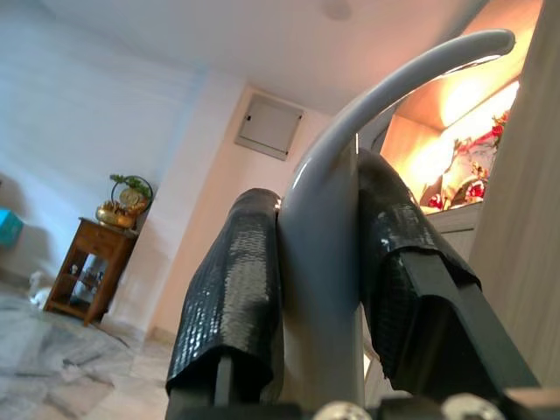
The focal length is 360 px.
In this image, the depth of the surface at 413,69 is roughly 73 mm.
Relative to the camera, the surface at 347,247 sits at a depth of 77 mm.
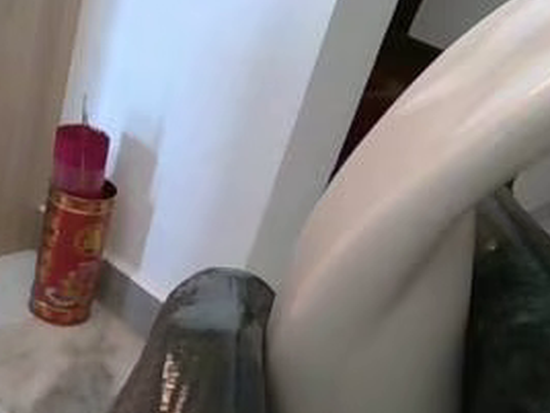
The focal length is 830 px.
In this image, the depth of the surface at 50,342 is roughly 1240 mm.
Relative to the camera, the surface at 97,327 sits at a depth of 1309 mm.
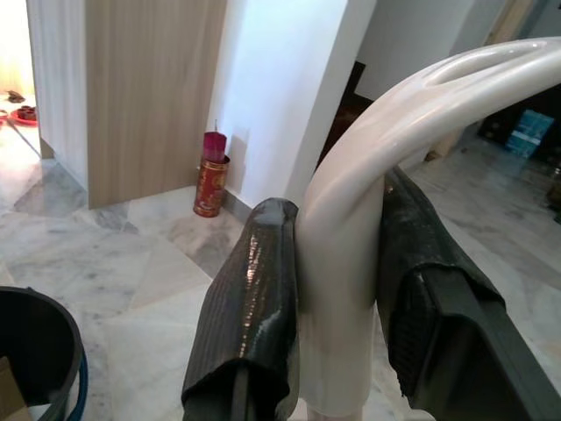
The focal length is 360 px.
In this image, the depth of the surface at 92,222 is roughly 1128 mm.
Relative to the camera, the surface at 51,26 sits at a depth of 1033 mm.
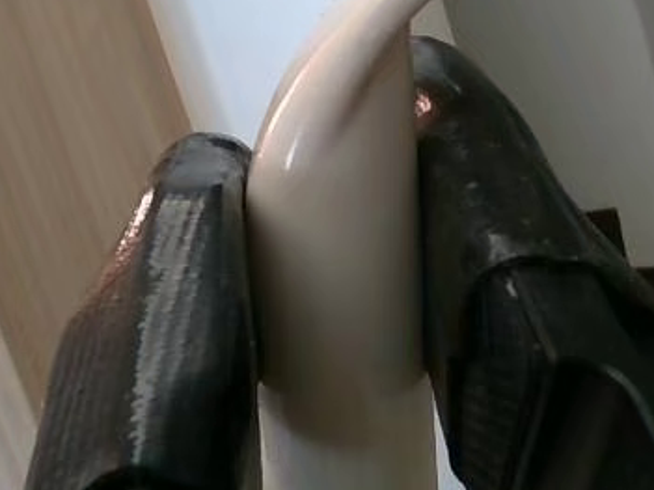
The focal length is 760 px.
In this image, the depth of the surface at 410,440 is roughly 88 mm.
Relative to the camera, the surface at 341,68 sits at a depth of 70 mm.
